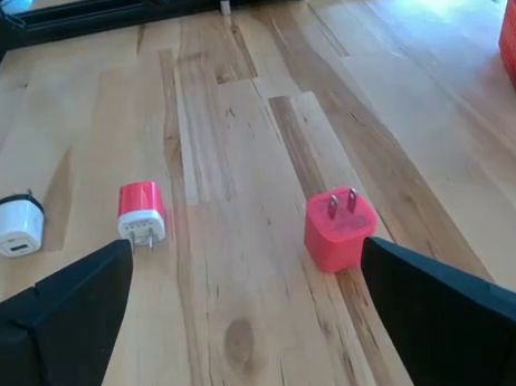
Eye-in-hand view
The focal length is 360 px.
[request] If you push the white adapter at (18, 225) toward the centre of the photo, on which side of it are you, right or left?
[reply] left
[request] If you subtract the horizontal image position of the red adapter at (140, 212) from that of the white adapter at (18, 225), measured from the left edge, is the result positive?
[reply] no
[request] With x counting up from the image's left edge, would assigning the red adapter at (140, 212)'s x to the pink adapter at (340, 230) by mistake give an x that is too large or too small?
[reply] too small
